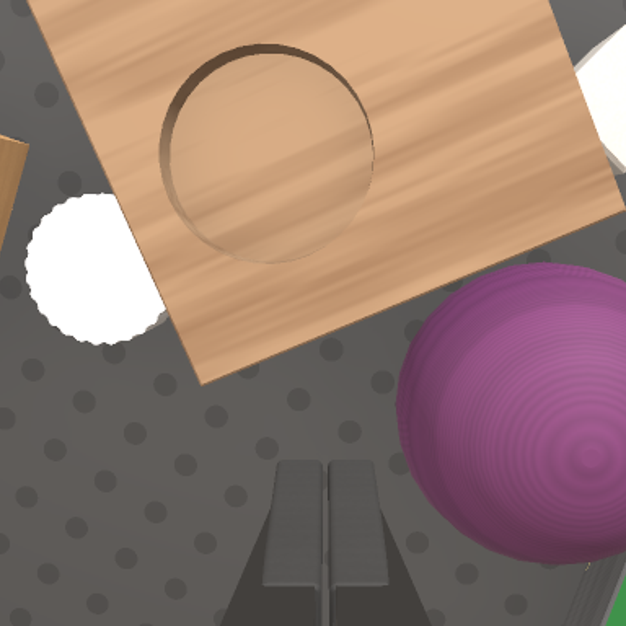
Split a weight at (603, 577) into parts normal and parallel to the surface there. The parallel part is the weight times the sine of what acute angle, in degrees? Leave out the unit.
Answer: 90
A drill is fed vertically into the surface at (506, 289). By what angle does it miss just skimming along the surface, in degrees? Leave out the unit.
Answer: 20
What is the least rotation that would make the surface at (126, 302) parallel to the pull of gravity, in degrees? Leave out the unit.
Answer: 90
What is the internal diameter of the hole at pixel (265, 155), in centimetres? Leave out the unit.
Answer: 4.1
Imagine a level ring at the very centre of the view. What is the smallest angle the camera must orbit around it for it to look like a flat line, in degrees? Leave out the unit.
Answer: 82
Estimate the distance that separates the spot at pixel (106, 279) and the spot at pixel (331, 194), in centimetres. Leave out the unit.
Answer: 6.7
